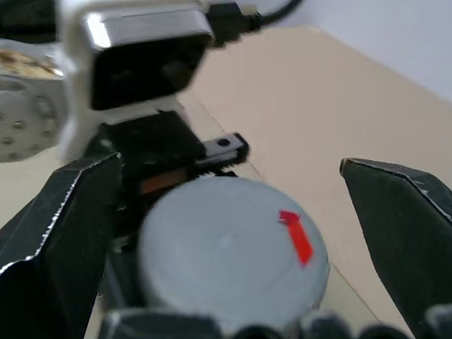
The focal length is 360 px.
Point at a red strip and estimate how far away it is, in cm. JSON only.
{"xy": [289, 218], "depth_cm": 10.3}
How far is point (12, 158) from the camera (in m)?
0.19
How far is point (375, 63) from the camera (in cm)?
72.1
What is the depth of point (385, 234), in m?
0.08
